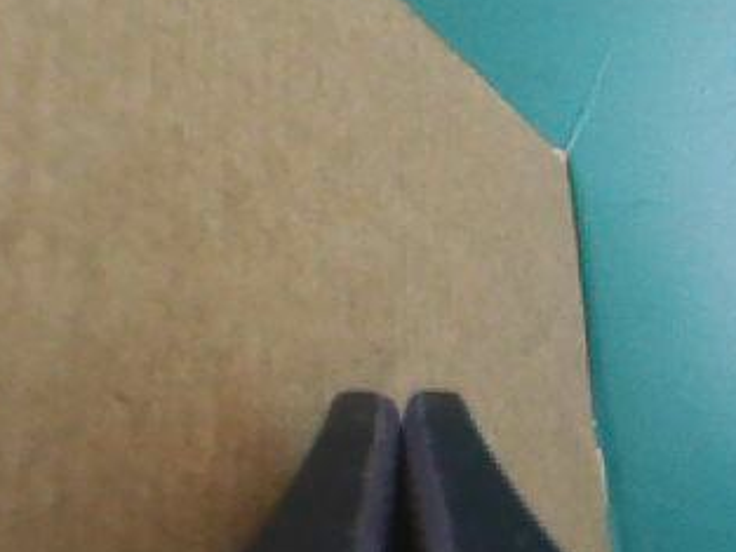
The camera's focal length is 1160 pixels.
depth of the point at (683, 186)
roughly 9.6 inches

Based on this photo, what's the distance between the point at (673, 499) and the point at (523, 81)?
roughly 3.8 inches

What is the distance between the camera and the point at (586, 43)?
roughly 10.2 inches

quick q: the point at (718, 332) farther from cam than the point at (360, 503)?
yes

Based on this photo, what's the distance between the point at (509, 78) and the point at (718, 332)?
roughly 2.9 inches

